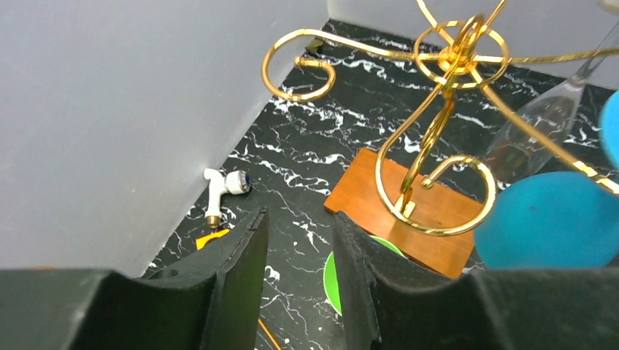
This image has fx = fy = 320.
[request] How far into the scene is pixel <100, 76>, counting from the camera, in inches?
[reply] The camera is 13.6 inches from pixel <100, 76>.
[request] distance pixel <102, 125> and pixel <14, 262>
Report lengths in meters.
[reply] My estimate is 0.173 meters.
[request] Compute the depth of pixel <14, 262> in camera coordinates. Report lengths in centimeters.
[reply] Estimated at 33.8 centimeters.
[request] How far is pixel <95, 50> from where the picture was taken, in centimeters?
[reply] Somewhere near 33.1 centimeters.
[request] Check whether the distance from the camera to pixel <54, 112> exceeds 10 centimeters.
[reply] Yep
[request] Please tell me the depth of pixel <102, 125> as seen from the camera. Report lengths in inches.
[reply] About 14.5 inches.
